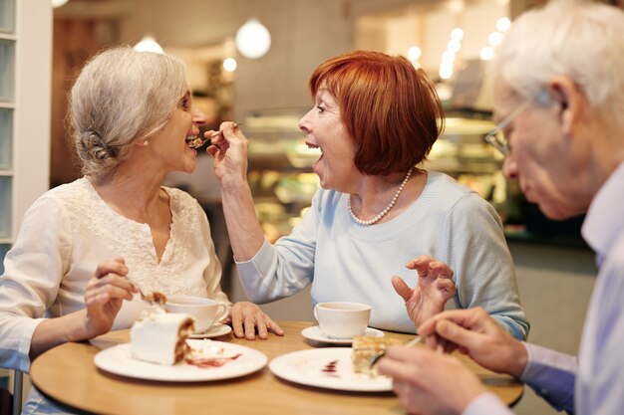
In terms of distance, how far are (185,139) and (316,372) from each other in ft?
3.38

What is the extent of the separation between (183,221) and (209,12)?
7510 mm

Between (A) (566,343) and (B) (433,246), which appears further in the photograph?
(A) (566,343)

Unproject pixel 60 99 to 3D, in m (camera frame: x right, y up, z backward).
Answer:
(-3.85, 1.66, -11.29)

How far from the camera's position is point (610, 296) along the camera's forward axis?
3.51 feet

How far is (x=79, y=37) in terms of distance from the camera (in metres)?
11.3

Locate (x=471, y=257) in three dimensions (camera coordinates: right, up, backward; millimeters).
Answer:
(446, -139, -2061)

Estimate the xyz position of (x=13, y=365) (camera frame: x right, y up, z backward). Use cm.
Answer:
(-75, -40, -185)

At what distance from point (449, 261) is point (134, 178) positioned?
0.96 m

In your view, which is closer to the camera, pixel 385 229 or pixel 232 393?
pixel 232 393

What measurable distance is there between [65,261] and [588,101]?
55.7 inches

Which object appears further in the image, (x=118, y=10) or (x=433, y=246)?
(x=118, y=10)

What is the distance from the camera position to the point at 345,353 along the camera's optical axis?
164cm

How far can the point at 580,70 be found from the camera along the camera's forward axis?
120cm

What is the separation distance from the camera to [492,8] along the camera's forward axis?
7.64m

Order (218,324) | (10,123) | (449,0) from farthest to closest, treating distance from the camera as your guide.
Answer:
1. (449,0)
2. (10,123)
3. (218,324)

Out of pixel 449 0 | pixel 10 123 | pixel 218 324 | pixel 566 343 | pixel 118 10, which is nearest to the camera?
pixel 218 324

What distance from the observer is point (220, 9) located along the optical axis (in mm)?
9172

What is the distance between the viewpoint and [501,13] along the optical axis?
7344mm

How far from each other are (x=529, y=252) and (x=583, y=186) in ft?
11.2

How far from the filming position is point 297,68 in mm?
8109

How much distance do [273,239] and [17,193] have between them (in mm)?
3569

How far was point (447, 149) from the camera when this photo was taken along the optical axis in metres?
5.27
